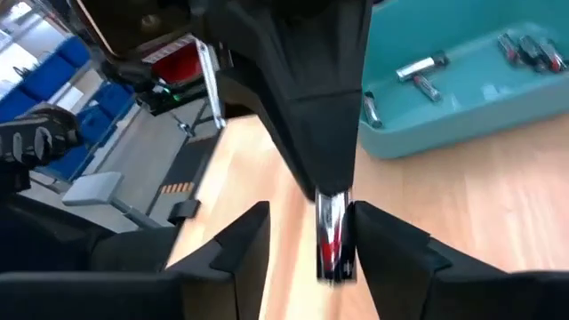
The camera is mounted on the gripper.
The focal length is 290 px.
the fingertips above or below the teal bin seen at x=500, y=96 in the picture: Below
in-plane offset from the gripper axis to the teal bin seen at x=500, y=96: 13.7 centimeters to the right; 2.9 centimeters up
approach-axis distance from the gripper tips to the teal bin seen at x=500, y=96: 10.4 centimeters
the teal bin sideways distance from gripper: 13.7 centimeters to the right
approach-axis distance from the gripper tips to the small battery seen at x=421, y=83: 21.4 centimeters
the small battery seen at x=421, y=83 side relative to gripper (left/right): Right
